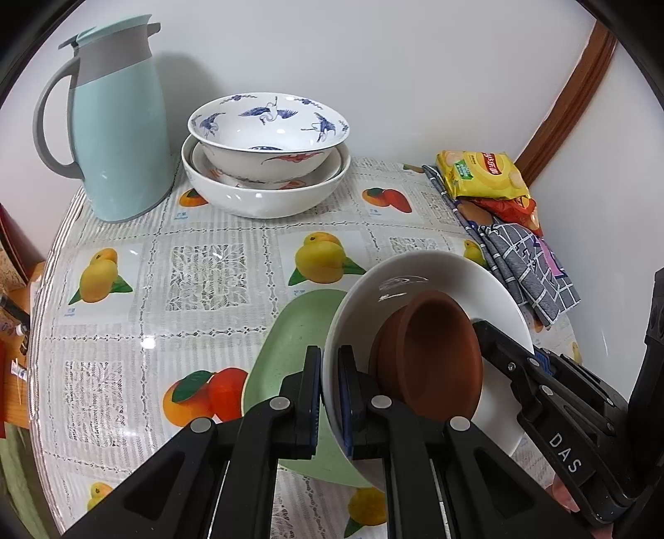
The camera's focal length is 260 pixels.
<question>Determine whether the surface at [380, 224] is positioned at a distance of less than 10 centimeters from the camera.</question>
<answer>no</answer>
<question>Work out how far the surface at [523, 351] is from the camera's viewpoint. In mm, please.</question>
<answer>105 millimeters</answer>
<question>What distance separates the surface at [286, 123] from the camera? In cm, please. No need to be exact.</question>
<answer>29 centimeters</answer>
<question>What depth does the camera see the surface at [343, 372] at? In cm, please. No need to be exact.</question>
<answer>9 centimeters</answer>
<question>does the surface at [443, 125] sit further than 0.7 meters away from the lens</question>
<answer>no</answer>
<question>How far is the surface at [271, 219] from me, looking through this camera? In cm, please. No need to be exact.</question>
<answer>28 centimeters</answer>
